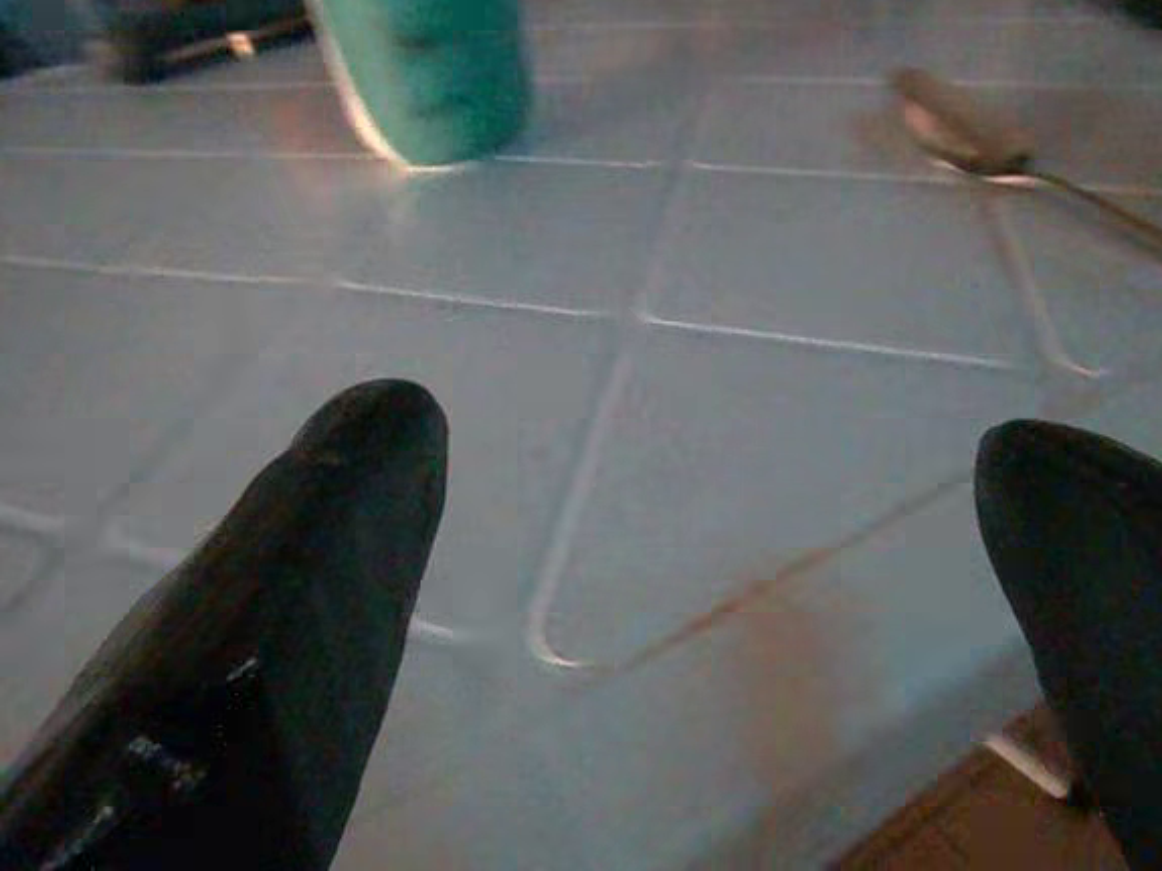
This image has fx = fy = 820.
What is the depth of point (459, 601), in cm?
16.0
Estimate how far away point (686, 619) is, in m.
0.153
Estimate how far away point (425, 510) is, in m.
0.094
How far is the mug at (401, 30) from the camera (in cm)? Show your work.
Actual span ~ 7.8 cm
Endpoints: (319, 38), (520, 20)
Apparent span = sqrt((520 - 319)**2 + (38 - 20)**2) = 202 px
Depth = focal length * actual span / apparent span = 820 * 7.8 / 202 = 31.7 cm
